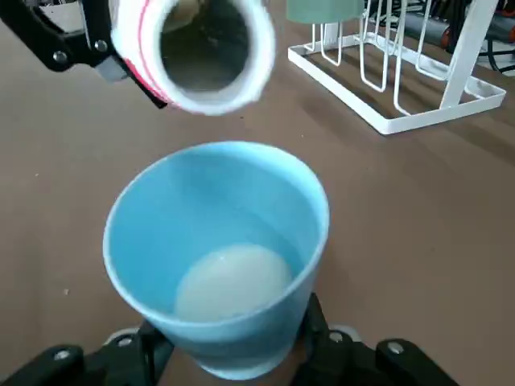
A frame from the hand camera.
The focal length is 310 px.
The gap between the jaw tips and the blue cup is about 25 mm.
